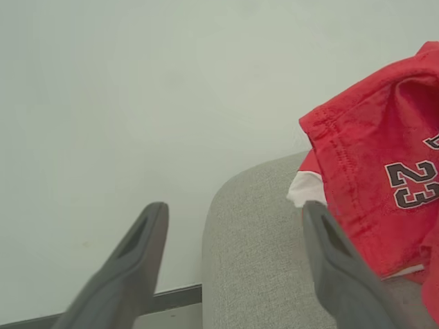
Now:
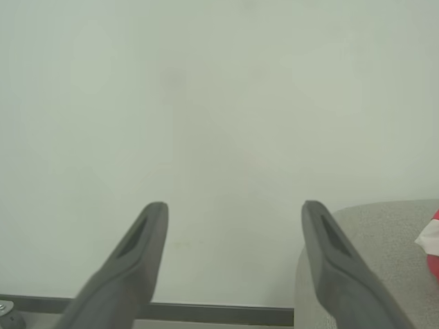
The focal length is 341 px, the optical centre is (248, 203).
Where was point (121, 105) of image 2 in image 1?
out of view
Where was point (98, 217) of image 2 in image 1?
out of view
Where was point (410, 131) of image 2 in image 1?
[286, 83]
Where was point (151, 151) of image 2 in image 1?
[17, 151]
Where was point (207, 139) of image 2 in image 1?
[76, 127]
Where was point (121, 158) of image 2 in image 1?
out of view
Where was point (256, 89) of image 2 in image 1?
[115, 62]
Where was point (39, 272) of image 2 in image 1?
out of view
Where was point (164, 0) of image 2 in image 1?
out of view
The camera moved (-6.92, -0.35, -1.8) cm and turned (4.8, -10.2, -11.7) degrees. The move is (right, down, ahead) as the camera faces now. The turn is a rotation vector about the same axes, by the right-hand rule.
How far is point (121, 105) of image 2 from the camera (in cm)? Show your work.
Same point in image 1: out of view, so can't triangulate
Estimated depth: about 55.8 cm
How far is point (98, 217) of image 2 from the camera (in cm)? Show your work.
Same point in image 1: out of view, so can't triangulate
Estimated depth: about 67.8 cm
